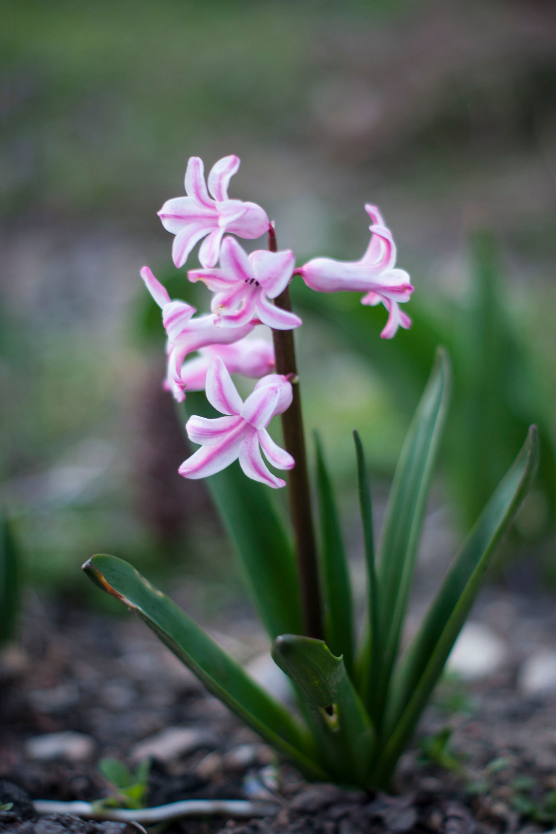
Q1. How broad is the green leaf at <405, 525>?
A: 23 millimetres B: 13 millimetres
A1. B

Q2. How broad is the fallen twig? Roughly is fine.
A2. 5 millimetres

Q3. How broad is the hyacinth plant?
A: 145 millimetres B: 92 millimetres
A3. A

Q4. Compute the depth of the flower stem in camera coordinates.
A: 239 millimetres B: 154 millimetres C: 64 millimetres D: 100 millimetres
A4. A

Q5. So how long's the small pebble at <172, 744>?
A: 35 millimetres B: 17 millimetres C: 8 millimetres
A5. A

